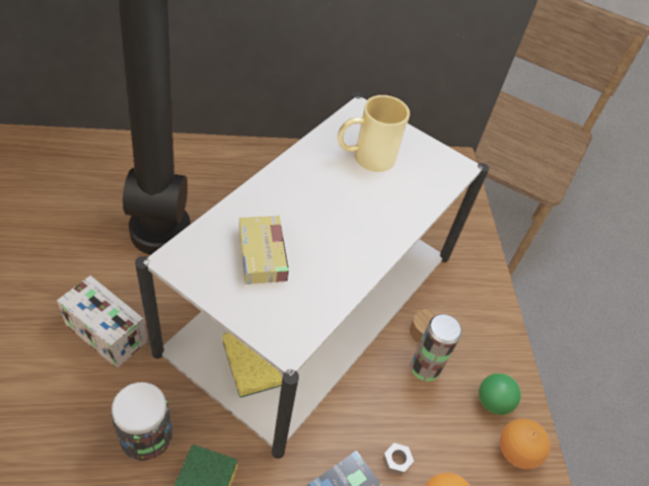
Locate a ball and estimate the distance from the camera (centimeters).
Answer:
[499,394], 100.4 centimeters

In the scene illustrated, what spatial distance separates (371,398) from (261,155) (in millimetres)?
587

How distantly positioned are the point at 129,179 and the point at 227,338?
31.7 centimetres

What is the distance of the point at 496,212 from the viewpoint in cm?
249.5

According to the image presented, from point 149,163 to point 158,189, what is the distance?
0.186 ft

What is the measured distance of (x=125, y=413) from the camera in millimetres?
862

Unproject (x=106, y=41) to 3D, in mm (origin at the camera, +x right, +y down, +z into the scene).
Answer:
(-407, -378, 1191)

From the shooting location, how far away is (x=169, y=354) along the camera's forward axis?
1.04 meters

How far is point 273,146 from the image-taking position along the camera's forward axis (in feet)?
4.54

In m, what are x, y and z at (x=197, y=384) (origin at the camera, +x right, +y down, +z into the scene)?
(-0.202, 0.225, 1.014)

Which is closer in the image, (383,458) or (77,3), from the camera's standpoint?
(383,458)

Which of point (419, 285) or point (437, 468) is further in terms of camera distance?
point (419, 285)

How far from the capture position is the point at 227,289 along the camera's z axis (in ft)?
2.76

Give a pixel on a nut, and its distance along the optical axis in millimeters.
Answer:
(403, 454), 976 millimeters

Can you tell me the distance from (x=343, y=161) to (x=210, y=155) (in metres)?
0.43

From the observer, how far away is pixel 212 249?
2.884ft

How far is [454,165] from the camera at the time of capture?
1.04m

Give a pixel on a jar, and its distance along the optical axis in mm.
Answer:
(142, 421), 858 mm

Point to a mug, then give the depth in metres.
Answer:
[376,135], 0.957 metres

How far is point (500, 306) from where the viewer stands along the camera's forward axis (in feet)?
3.90

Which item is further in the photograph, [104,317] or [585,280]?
[585,280]
